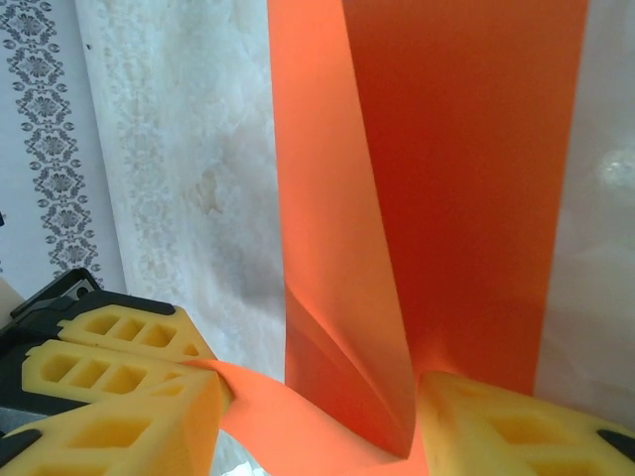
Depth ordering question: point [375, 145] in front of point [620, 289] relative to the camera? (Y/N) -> N
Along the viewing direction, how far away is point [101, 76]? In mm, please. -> 497 millimetres or so.
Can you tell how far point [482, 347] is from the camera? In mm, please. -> About 91 millimetres from the camera.
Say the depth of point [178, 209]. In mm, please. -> It's 298 millimetres away.
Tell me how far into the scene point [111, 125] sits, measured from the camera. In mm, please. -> The camera is 499 millimetres from point [111, 125].
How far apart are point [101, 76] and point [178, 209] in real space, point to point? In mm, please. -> I'd say 323 millimetres.
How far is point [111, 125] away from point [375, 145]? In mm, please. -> 498 millimetres or so.
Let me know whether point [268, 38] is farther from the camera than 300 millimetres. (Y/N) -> N
